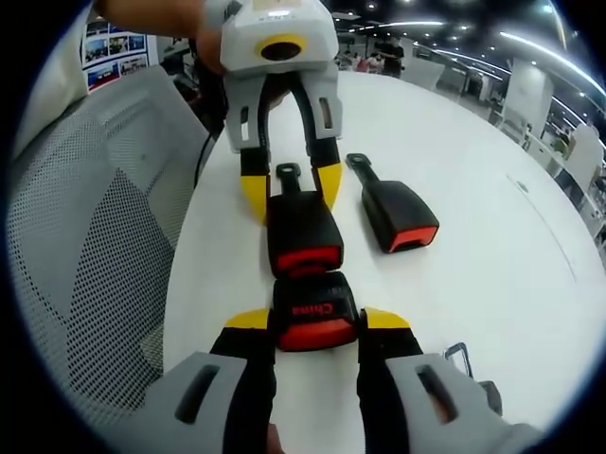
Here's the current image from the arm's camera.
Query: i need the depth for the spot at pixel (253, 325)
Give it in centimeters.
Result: 8.6 centimeters
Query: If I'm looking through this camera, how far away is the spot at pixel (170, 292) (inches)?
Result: 5.3 inches
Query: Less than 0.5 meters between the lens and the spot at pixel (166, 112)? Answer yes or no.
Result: yes
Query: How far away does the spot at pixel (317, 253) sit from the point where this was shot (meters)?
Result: 0.127 meters
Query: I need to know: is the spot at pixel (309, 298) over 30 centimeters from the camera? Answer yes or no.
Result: no
